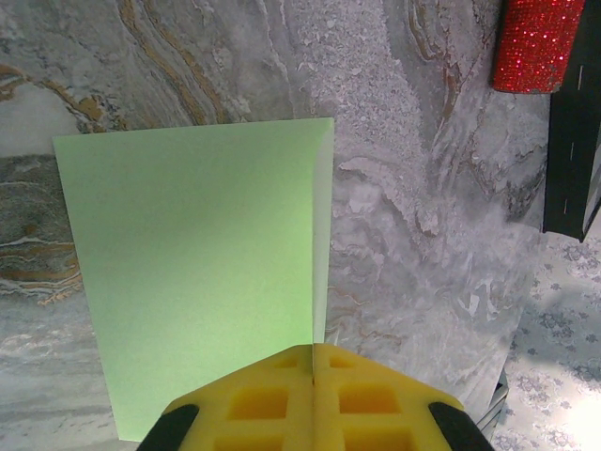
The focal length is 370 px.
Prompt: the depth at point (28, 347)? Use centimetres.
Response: 9.7 cm

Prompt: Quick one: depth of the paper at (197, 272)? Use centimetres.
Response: 12.0 cm

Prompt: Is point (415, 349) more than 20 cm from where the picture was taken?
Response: yes

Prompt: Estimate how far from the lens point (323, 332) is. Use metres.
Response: 0.191 m

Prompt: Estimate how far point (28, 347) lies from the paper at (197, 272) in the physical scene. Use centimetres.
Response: 4.8 cm

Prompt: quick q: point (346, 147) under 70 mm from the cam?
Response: no

